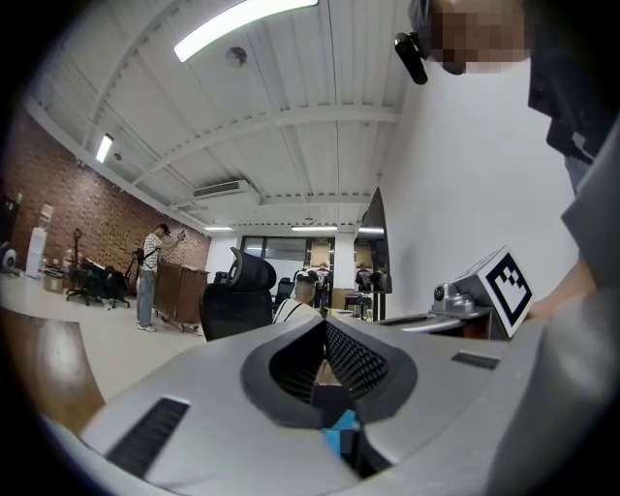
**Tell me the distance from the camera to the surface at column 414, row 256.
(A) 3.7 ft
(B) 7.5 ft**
A

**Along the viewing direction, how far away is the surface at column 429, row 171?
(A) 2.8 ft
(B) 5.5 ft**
A

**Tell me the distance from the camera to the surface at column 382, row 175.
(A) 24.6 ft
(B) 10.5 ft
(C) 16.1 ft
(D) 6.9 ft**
D

